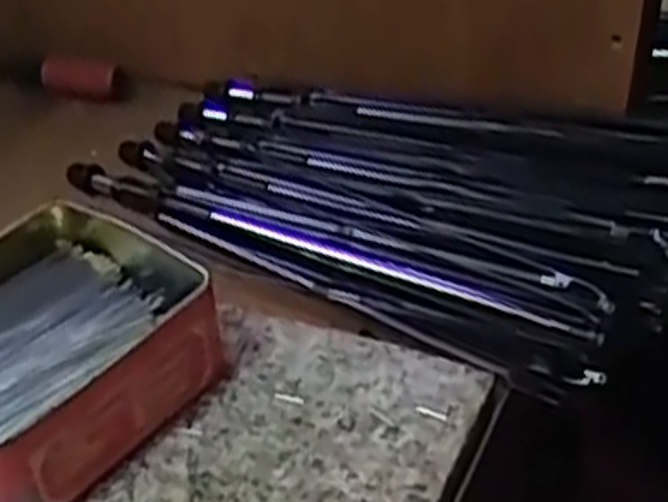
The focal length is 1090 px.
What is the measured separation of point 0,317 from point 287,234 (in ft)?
0.456

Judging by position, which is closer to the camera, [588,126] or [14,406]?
[14,406]

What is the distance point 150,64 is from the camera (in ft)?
2.388

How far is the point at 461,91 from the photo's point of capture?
1.954ft

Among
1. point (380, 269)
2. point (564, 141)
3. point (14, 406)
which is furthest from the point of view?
point (564, 141)

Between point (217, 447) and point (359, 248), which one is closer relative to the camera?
point (217, 447)

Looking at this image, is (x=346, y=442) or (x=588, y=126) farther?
(x=588, y=126)

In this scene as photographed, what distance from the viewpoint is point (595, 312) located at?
1.411ft

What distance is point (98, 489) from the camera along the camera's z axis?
1.350 feet

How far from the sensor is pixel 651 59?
0.589 m

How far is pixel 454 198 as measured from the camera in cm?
51.8

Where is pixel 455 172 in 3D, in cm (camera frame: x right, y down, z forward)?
(6.0, -3.8, 53.6)

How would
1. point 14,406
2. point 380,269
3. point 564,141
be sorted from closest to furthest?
point 14,406, point 380,269, point 564,141

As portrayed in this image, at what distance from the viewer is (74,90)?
69.2 cm

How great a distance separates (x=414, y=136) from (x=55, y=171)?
0.205 m

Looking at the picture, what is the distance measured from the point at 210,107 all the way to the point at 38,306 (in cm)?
23.0

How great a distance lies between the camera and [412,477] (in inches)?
16.03

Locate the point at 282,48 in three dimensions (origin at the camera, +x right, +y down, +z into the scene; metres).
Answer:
(-0.030, -0.117, 0.640)

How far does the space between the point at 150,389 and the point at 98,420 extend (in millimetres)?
26

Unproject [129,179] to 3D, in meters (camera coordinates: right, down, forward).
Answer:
(-0.112, -0.039, 0.601)

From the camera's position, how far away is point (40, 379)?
41.9 cm

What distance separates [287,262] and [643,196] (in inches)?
6.58

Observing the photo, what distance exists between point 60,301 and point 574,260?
0.718 ft
